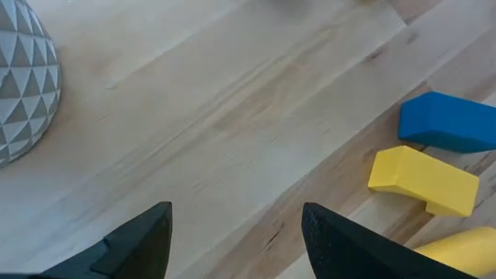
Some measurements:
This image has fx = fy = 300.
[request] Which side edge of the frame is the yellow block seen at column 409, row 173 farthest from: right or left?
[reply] left
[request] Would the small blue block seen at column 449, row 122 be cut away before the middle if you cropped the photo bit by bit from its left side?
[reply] no
